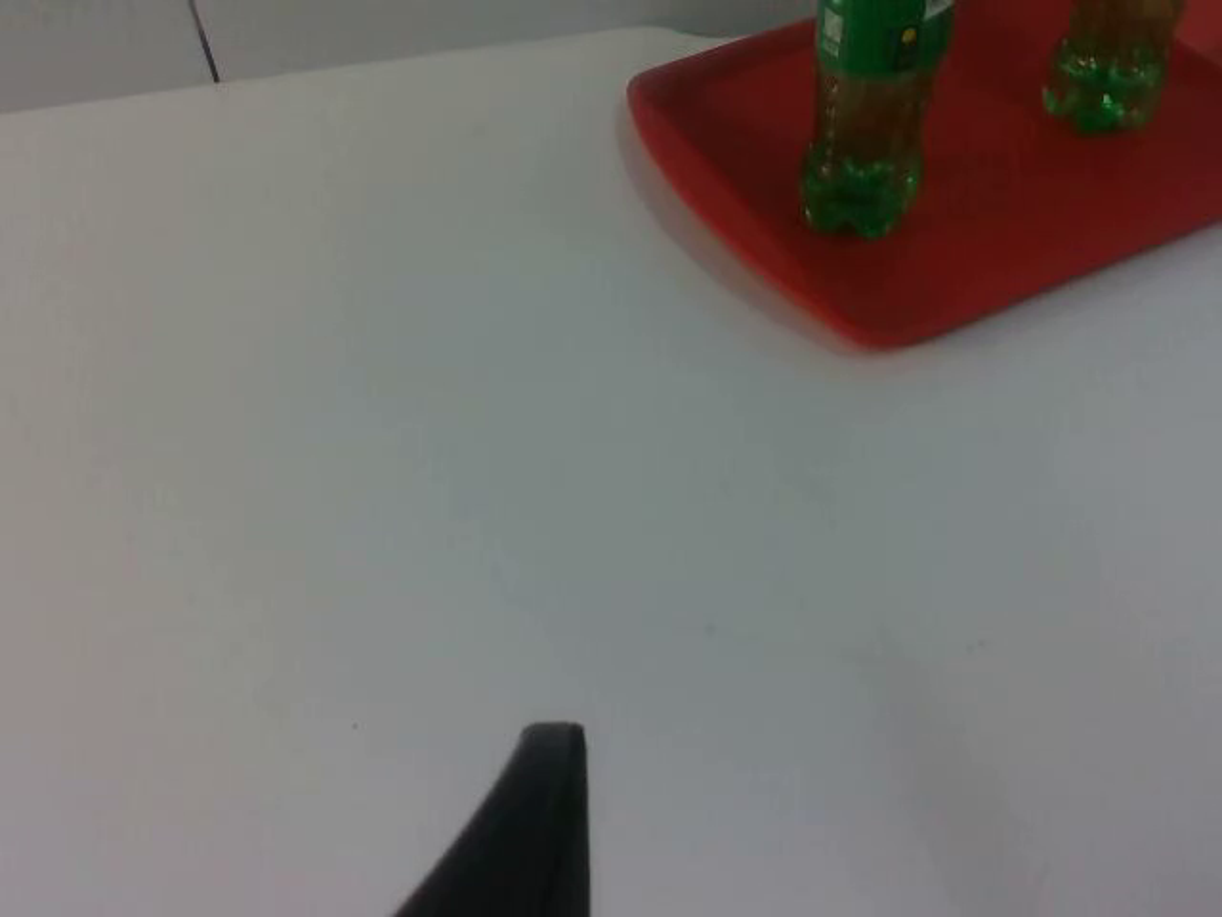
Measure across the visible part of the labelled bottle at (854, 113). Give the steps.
Physical size ≈ 5.2 cm
Edges: (815, 110), (923, 120)
Apparent size = √((923 - 815)² + (120 - 110)²) = 108 px
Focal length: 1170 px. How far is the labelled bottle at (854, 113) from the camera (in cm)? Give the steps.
Distance from the camera = focal length · physical size / apparent size = 1170 · 5.2 / 108 = 56.3 cm
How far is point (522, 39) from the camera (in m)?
0.744
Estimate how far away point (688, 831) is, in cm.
41.3
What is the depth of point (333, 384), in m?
0.558
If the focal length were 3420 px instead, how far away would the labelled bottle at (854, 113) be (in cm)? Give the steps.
Distance from the camera = focal length · physical size / apparent size = 3420 · 5.2 / 108 = 164.7 cm
